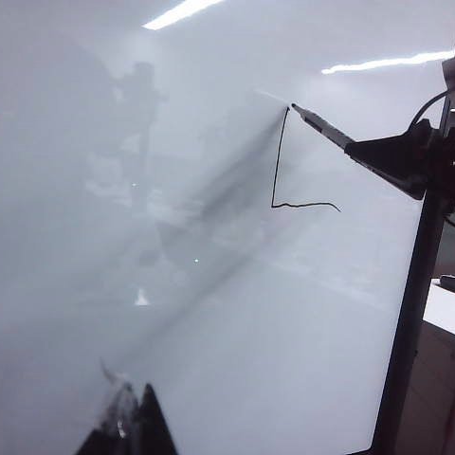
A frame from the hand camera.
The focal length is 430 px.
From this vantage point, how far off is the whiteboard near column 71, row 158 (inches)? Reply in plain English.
Close to 17.0 inches.
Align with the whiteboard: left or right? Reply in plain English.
Easy: left.
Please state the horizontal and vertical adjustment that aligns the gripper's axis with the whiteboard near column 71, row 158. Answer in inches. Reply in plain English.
It's 4.0 inches left and 2.7 inches down.
